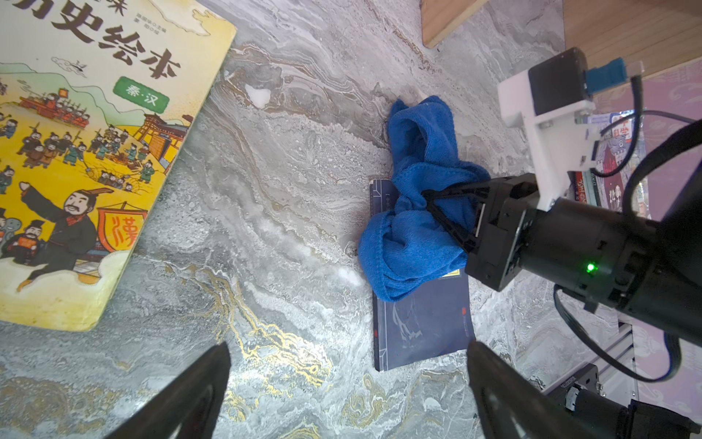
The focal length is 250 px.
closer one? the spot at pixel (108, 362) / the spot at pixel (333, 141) The spot at pixel (108, 362)
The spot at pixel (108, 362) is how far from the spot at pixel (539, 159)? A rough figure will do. 32 cm
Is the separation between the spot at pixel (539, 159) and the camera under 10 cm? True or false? False
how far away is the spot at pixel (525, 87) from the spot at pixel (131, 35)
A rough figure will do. 28 cm
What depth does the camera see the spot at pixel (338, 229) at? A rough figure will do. 24 cm
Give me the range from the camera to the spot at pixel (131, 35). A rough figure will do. 18 cm
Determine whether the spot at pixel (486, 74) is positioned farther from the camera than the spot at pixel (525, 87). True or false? True
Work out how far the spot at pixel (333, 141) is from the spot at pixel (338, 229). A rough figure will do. 8 cm
